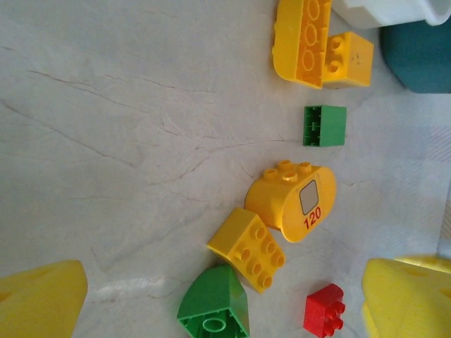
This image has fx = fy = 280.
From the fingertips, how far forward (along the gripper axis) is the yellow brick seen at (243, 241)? about 5.9 cm
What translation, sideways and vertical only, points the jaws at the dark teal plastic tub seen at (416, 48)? right: 18.5 cm / up: 6.2 cm
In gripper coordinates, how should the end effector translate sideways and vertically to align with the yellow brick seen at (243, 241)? right: 1.2 cm / down: 3.6 cm
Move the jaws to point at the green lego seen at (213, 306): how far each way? left: 0.5 cm / down: 5.8 cm
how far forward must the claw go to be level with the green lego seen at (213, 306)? about 3.2 cm
